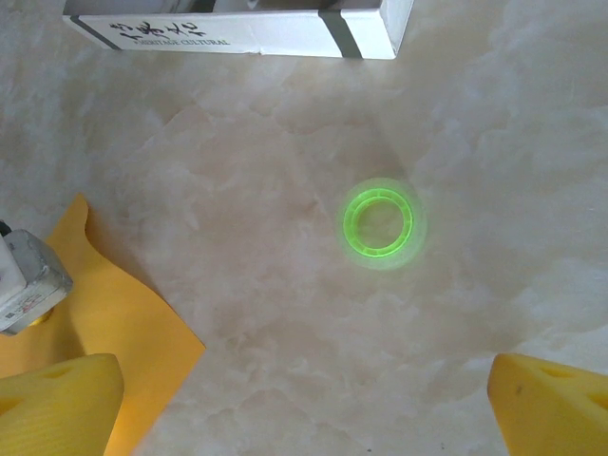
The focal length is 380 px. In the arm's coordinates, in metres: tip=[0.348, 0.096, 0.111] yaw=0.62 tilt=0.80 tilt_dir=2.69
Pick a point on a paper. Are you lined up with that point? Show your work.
Paper: at (110, 313)
Spot straight below the gripper: (397, 347)
Gap right in the image ≈ -0.205 m
Gap up in the image ≈ 0.019 m
Image right, in the arm's axes = (cos(yaw), sin(yaw)) = (cos(0.62), sin(0.62)) = (0.814, 0.581)
Image up, in the arm's axes = (-sin(yaw), cos(yaw)) = (-0.581, 0.814)
Move = gap right × image right + gap up × image up = -0.205 × (0.814, 0.581) + 0.019 × (-0.581, 0.814) = (-0.178, -0.104) m
Goal = tip + move = (0.348, 0.096) + (-0.178, -0.104) = (0.170, -0.008) m
Distance to move = √((-0.178)² + (-0.104)²) = 0.206 m
Lined up (within 0.02 m)? 0.206 ≥ 0.02, so no
